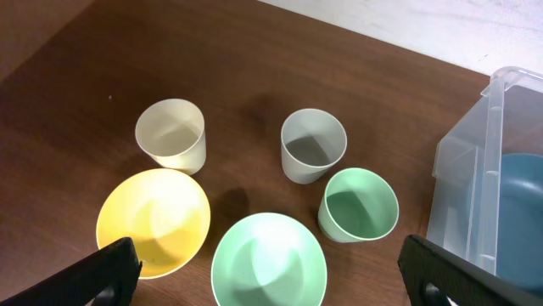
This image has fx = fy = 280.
The yellow bowl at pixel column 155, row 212 lies roughly 295 mm from the fingertips.
To be in line with the container at pixel column 498, row 130, the fingertips should slide 215 mm to the right.
The fingertips would draw even with the container at pixel column 498, row 130 after a forward move of 171 mm.
